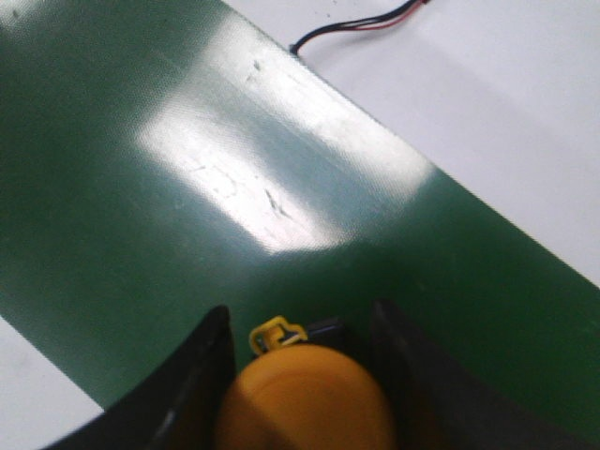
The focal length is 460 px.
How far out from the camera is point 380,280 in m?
0.170

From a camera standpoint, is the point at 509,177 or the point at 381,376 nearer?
the point at 381,376

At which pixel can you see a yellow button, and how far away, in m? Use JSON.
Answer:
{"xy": [305, 398], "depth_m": 0.092}

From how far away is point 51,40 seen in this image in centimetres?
18.6

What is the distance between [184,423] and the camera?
0.232 feet

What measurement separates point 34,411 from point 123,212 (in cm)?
13.9

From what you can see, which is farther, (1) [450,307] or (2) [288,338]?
(1) [450,307]

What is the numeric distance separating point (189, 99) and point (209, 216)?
0.153 feet

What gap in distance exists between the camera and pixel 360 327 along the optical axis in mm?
169

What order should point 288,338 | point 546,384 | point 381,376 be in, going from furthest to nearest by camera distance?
point 546,384
point 288,338
point 381,376

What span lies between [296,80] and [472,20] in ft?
0.427

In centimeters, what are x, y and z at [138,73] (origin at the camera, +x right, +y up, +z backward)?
(-6.5, 5.6, -18.3)

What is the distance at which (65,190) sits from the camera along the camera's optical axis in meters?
0.180

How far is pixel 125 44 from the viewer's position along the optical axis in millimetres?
184

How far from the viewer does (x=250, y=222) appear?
175mm

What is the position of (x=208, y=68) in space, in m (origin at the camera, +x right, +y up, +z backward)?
(-0.037, 0.058, -0.182)

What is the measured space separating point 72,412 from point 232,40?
0.202 m

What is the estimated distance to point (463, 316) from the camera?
6.57 inches
